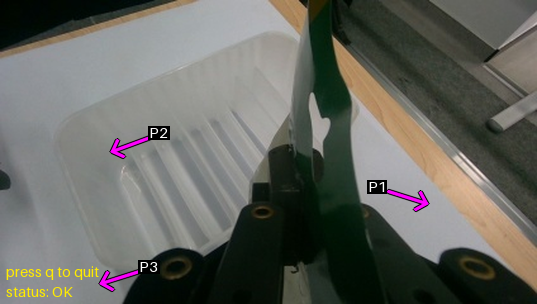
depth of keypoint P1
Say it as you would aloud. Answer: thirty-one centimetres
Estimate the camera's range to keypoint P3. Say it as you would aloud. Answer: twenty-five centimetres
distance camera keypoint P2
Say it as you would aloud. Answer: twenty-seven centimetres
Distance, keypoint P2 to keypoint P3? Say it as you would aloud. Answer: twelve centimetres
